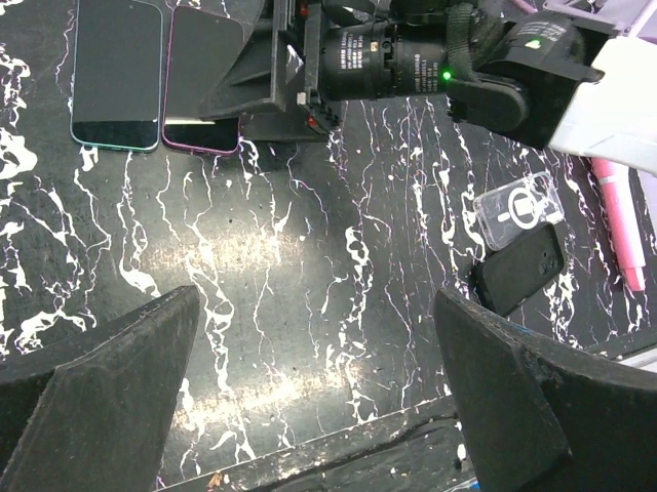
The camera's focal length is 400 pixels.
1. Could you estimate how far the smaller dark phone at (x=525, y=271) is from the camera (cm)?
52.9 centimetres
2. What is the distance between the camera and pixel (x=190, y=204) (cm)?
37.4 centimetres
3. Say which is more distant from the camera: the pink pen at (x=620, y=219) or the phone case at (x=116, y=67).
the pink pen
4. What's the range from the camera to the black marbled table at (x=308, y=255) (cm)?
41.1 centimetres
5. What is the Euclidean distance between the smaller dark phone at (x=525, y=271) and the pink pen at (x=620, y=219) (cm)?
20.1 centimetres
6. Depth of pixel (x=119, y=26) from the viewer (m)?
0.368 metres
